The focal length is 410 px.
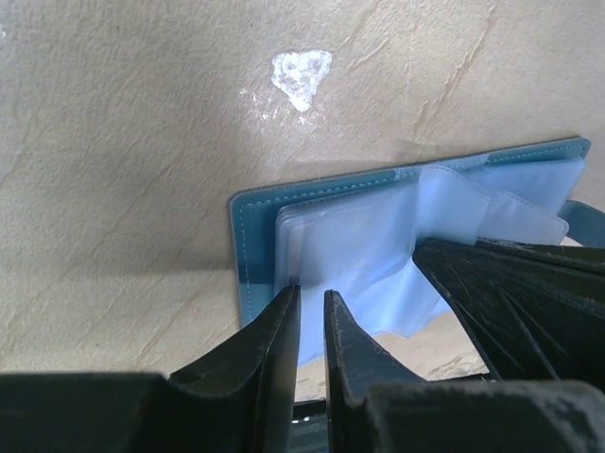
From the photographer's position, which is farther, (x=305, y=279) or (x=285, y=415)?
(x=305, y=279)

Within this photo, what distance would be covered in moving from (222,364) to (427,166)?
104mm

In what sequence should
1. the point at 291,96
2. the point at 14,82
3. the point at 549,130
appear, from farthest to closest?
the point at 549,130, the point at 291,96, the point at 14,82

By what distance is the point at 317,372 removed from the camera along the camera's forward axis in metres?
0.229

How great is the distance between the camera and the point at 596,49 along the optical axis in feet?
0.462

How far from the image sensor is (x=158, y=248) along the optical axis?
5.21 inches

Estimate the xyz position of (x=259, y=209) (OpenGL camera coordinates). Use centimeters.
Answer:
(-1.4, 0.6, -13.4)

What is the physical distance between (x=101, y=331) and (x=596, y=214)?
23.1 centimetres

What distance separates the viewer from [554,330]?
13.2 cm

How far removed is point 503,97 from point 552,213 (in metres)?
0.087

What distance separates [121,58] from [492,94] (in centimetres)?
11.6

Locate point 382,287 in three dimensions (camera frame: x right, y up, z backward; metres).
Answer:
(0.036, -0.027, -0.179)

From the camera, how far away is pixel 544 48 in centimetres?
13.2

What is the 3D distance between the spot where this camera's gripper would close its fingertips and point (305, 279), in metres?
0.008

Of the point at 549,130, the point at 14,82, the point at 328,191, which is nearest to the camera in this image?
the point at 14,82

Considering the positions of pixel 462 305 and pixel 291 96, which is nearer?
pixel 291 96

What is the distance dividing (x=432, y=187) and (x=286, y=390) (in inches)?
3.59

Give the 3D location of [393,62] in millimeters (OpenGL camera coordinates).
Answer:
(27, 48, -117)

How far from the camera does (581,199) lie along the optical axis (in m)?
0.207

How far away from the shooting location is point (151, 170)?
0.375ft

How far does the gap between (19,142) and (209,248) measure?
0.197ft

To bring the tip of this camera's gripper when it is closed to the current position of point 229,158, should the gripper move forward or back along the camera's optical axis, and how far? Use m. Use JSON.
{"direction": "back", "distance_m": 0.029}

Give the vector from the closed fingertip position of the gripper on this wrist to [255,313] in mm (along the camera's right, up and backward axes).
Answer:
(-23, -10, -21)

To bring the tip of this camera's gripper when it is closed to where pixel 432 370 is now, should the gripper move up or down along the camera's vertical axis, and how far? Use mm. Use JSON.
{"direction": "down", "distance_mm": 81}

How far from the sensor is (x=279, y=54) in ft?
0.344

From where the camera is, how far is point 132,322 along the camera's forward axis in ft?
0.494
